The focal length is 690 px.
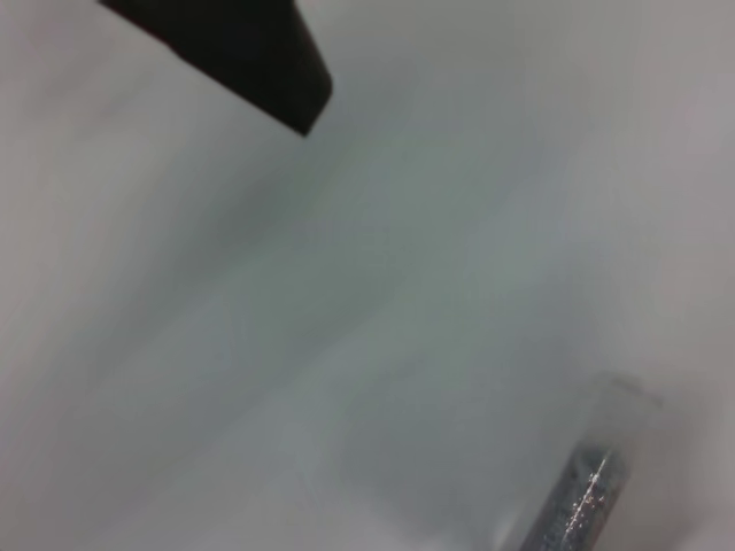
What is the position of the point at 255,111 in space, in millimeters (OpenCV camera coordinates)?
(-38, -53, 224)

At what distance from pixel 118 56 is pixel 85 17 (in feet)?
0.07

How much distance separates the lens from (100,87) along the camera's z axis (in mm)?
239

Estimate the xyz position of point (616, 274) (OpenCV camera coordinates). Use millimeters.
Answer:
(66, -1, 192)

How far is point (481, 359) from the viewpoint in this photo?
0.653 feet

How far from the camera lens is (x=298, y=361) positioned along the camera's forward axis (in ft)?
0.70

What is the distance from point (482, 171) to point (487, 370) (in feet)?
0.19

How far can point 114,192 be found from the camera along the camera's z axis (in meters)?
0.23

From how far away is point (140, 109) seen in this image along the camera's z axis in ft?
0.77

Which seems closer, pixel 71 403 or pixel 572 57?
pixel 572 57

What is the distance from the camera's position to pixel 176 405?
0.22 metres

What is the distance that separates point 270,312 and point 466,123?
0.272ft

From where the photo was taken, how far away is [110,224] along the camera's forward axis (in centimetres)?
23.3

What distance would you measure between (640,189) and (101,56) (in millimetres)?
181

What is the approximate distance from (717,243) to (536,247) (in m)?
0.05

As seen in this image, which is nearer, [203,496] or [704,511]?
[704,511]

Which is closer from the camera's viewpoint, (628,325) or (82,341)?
(628,325)

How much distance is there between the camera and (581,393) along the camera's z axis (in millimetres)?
192

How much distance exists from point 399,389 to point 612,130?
95 mm

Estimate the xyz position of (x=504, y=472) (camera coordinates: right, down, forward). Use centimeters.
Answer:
(3.6, 5.5, 19.5)

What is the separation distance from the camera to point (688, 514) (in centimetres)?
18.3
